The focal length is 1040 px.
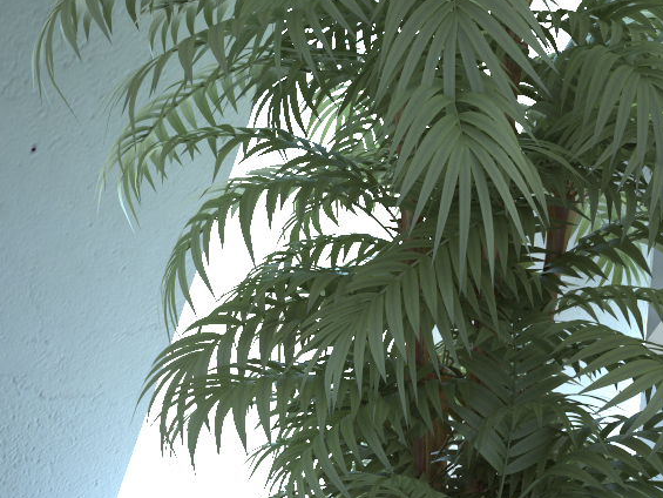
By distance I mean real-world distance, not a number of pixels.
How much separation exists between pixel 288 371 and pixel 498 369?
0.26m

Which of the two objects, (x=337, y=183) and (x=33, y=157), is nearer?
(x=337, y=183)

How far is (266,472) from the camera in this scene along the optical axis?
3.45 metres

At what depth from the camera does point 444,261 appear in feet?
3.56

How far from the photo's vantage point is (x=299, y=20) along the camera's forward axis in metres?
1.02

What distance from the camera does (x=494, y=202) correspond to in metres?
1.21

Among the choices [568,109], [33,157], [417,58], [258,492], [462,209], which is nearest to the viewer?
[462,209]

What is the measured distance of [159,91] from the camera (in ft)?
6.44

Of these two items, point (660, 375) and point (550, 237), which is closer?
point (660, 375)

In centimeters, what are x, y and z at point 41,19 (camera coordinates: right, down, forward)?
(-49, -39, 179)

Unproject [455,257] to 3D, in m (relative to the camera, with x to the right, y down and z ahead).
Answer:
(0.13, 0.01, 1.08)

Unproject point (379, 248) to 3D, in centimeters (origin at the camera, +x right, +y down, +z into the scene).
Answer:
(6, 0, 127)

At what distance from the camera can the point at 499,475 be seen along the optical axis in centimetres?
118

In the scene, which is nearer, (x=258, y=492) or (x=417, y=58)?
(x=417, y=58)

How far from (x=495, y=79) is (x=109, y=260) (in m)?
1.43

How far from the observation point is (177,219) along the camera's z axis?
7.16 ft

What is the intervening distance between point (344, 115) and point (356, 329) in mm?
675

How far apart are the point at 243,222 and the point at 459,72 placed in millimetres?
314

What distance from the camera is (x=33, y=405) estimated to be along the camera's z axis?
239cm

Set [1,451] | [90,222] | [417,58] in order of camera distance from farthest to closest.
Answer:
[1,451]
[90,222]
[417,58]

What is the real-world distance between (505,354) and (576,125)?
333 mm

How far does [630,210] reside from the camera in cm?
110

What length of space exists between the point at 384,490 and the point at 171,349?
0.28 meters
